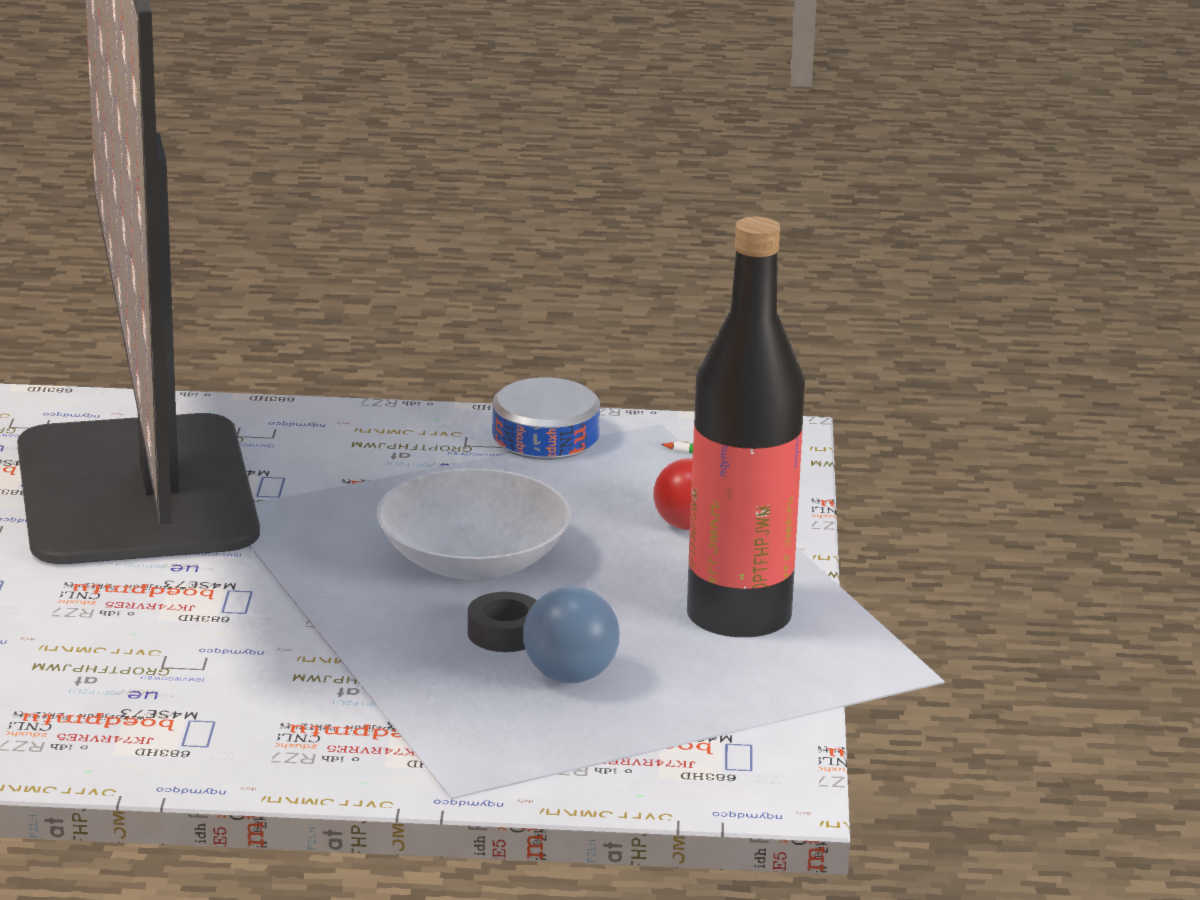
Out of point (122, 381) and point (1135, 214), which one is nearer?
point (122, 381)

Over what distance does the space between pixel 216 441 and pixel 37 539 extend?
20.3cm

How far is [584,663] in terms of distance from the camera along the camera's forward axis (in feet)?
7.38

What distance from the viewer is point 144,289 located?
85.98 inches

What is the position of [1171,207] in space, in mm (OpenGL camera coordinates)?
(924, 392, -5336)

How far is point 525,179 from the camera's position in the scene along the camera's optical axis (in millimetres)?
5379

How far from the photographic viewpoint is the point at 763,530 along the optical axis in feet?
7.57

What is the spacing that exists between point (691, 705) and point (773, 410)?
0.21 metres

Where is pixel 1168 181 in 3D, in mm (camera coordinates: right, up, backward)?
(936, 442, -5437)

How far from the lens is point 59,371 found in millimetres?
4688

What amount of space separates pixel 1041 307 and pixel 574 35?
54.00 inches

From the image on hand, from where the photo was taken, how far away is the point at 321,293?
4.95 metres

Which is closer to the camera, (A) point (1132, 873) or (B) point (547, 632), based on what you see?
(B) point (547, 632)

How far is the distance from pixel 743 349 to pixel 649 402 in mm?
2382

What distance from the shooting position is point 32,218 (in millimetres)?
5185

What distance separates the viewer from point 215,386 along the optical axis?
15.276 feet

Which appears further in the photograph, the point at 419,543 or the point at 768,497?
the point at 419,543
